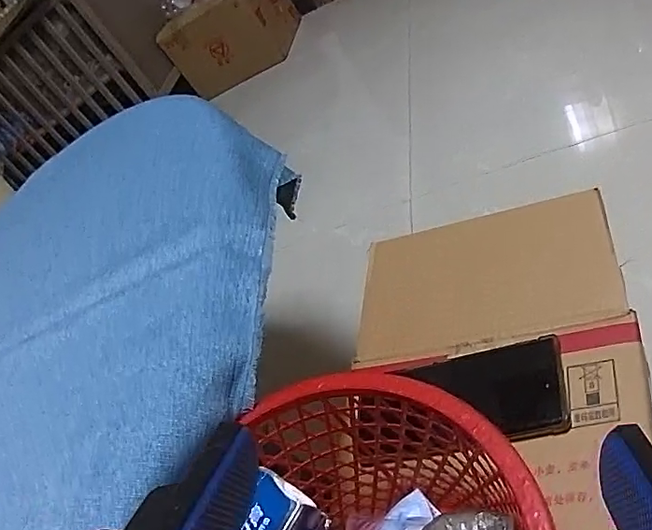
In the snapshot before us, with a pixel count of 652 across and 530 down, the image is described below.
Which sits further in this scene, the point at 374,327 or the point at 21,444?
the point at 374,327

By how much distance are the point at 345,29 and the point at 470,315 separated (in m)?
1.986

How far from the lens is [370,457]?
1.148 ft

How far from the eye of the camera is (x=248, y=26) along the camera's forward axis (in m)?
2.168

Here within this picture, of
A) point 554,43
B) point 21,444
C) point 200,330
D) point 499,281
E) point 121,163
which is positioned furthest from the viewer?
point 554,43

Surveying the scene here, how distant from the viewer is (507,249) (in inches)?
18.32

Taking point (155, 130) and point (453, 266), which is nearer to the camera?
point (453, 266)

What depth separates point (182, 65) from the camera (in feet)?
7.504

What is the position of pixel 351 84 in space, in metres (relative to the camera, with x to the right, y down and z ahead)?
(0.072, -0.587, 1.812)

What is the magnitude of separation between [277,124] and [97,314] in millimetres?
1562

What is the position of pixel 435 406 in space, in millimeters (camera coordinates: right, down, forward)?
(52, 69, 269)

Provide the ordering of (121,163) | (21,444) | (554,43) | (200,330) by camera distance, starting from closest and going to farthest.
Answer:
(200,330) < (21,444) < (121,163) < (554,43)

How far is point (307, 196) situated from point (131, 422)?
1234 mm

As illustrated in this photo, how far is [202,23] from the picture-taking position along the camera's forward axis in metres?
2.153

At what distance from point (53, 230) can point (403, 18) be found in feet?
5.616

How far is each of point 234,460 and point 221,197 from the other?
329mm

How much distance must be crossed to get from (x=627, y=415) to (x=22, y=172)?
279.3cm

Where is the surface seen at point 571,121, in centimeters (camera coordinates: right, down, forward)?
(53.6, -32.5, 116.5)

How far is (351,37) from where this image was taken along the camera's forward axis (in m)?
2.069

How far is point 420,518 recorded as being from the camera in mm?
337

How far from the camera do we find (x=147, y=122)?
0.654m

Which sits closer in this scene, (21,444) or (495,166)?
(21,444)

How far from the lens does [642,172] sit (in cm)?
96.8
